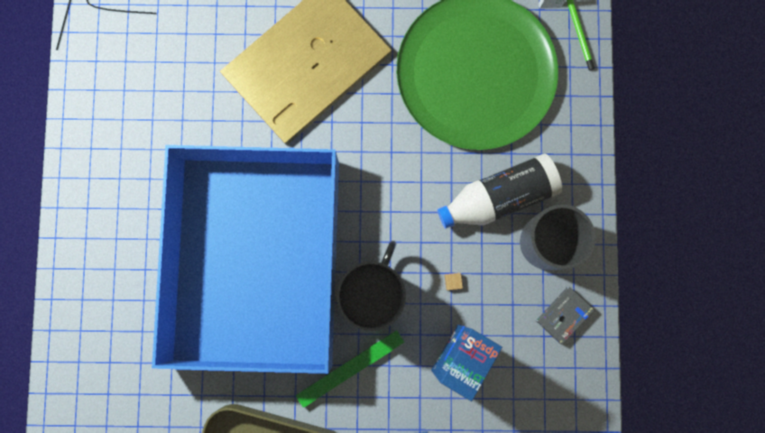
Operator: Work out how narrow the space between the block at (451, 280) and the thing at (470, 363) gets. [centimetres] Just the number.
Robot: 5.0
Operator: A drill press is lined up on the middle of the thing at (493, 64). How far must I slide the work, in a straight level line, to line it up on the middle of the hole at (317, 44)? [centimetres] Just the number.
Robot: 23.4
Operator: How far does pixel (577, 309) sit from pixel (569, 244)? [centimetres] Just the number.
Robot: 9.3
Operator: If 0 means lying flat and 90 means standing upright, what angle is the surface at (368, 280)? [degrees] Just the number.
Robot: 0
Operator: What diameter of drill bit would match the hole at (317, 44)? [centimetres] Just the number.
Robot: 2.0
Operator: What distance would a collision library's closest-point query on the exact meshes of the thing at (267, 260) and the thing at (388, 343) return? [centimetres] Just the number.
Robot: 0.5
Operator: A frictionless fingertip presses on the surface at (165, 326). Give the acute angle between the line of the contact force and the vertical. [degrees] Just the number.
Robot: 90
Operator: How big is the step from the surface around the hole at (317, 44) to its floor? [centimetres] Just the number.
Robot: 0.5
